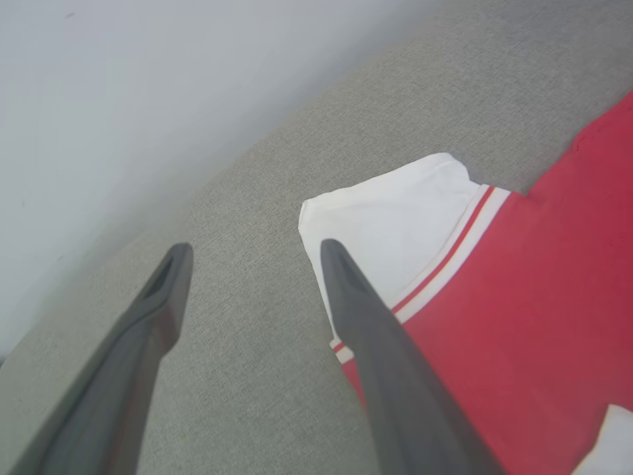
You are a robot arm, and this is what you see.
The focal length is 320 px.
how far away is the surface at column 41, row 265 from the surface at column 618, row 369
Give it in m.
0.653
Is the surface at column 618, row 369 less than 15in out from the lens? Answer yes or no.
yes
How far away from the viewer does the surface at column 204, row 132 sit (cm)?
45.8
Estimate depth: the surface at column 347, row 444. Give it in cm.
21.2
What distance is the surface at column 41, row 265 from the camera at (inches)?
17.7
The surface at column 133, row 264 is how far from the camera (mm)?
317
